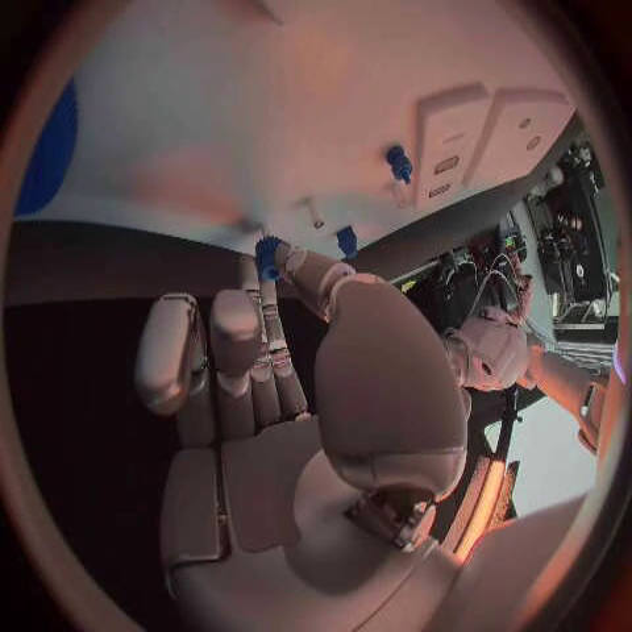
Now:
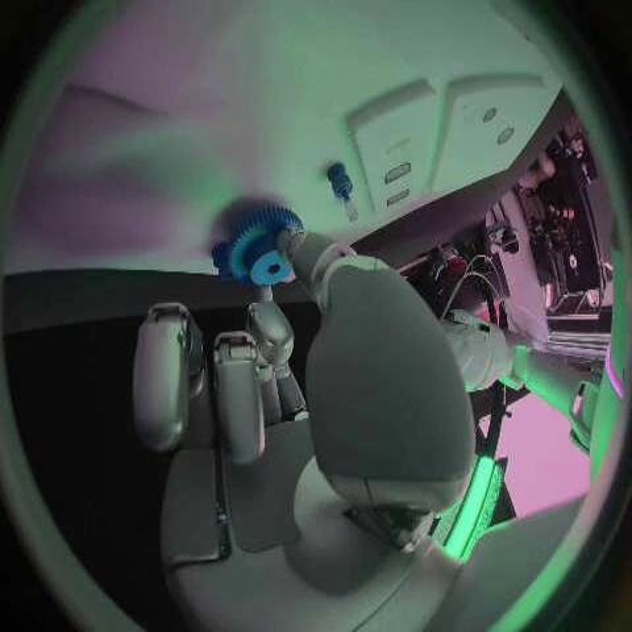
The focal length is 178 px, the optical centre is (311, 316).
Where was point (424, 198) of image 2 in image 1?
[458, 194]
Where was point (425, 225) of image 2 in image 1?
[450, 225]
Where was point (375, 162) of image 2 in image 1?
[432, 151]
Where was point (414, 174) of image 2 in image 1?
[458, 169]
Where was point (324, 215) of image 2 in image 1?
[371, 200]
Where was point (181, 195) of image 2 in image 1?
[241, 142]
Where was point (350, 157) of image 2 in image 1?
[412, 142]
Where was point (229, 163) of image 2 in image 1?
[305, 117]
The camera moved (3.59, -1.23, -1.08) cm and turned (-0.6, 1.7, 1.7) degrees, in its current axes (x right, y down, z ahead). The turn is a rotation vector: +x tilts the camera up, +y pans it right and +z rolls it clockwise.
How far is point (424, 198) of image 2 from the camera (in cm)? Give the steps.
Match in image 1: (458, 194)
Lens distortion: too large to triangulate
Depth by eye ≈ 16.9 cm
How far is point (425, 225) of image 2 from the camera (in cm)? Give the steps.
Match in image 1: (450, 225)
Lens distortion: too large to triangulate
Depth by eye ≈ 26.5 cm
